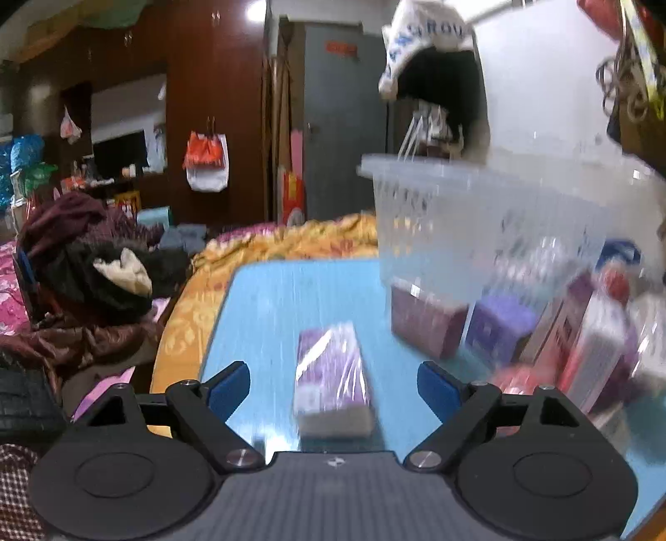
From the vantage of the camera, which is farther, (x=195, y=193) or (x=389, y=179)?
(x=195, y=193)

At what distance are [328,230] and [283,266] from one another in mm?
942

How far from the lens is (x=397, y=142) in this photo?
2.46 metres

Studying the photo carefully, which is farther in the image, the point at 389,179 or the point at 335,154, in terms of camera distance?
the point at 335,154

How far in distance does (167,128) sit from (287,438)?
2.57 meters

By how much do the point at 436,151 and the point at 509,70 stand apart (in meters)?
0.71

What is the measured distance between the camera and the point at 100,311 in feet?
2.07

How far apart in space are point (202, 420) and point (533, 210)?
230 millimetres

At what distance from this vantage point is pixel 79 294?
1.928 ft

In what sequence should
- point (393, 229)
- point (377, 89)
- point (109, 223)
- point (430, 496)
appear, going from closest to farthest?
point (430, 496) → point (393, 229) → point (109, 223) → point (377, 89)

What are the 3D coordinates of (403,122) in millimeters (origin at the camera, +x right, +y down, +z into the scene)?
(593, -1468, 2282)

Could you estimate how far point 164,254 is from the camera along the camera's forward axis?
101.2cm

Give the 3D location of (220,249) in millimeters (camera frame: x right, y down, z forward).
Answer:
(-436, -178, 1141)

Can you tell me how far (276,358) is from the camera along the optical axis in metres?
0.22

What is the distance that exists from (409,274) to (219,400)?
0.665 feet

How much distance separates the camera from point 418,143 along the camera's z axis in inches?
67.03

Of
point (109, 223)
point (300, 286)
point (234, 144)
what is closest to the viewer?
point (300, 286)

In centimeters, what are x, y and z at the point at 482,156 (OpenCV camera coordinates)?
(70.5, -65.5, 123.3)

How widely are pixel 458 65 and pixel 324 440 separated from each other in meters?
1.56

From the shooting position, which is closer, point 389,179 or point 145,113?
point 389,179

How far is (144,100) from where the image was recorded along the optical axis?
2.07 meters

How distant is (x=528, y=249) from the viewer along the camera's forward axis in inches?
7.93

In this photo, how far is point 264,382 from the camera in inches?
7.81
